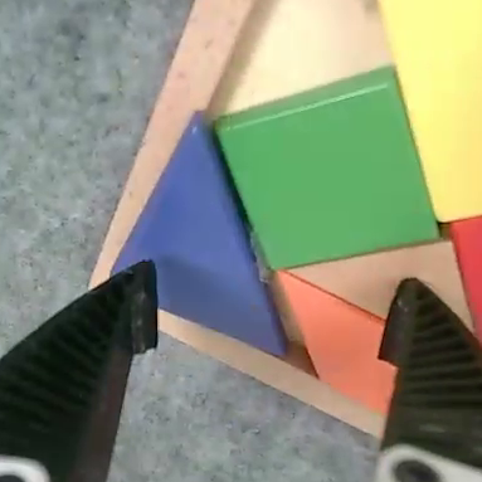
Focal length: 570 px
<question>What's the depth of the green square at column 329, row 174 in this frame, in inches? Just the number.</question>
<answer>4.3</answer>
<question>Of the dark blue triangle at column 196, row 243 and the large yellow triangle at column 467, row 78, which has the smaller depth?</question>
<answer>large yellow triangle</answer>
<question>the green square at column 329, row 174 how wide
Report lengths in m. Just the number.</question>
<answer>0.035</answer>
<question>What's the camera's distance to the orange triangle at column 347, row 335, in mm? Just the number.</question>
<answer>127</answer>
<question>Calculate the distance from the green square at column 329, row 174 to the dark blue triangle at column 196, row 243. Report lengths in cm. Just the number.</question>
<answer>3.3</answer>
